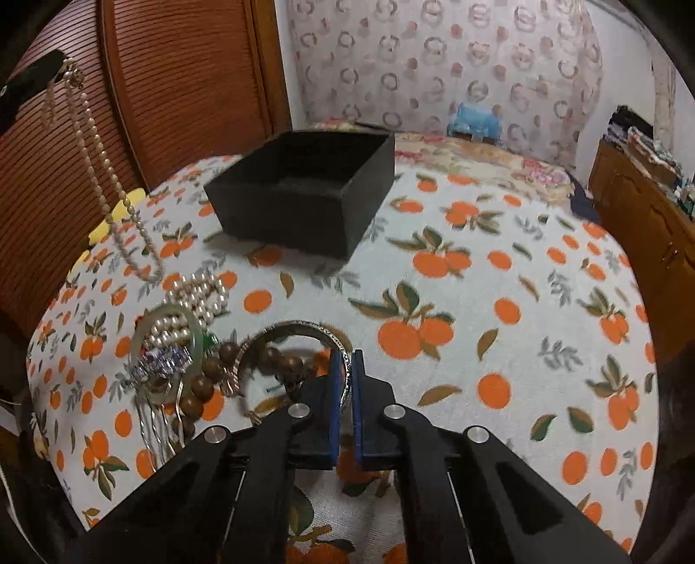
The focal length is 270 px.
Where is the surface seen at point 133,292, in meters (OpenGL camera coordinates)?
(-0.209, 0.000, -0.201)

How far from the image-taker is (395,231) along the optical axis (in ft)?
0.70

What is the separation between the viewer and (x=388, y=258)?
19.4 centimetres

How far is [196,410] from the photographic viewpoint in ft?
0.41

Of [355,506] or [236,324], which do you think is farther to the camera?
[236,324]

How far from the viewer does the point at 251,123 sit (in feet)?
3.38

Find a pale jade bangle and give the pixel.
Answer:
[147,321]

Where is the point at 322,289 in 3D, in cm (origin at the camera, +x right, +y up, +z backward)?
(-1.6, 0.3, -18.1)

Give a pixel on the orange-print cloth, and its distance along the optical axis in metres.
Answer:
[499, 282], 0.171 metres

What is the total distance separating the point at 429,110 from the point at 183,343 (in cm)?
207.3

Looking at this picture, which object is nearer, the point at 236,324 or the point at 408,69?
the point at 236,324

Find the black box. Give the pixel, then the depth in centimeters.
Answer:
[303, 191], 15.9 centimeters

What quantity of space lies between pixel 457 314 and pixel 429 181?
17.0 centimetres

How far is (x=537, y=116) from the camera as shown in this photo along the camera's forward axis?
116.3 cm

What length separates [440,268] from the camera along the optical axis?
0.18 metres

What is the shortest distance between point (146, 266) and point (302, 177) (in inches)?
7.87

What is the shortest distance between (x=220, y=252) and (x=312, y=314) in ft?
0.38

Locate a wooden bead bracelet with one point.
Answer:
(203, 382)

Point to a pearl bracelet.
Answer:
(200, 295)

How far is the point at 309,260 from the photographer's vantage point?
0.20m

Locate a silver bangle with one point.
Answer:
(300, 326)

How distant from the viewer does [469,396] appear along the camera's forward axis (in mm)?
125

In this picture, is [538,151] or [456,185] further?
[538,151]
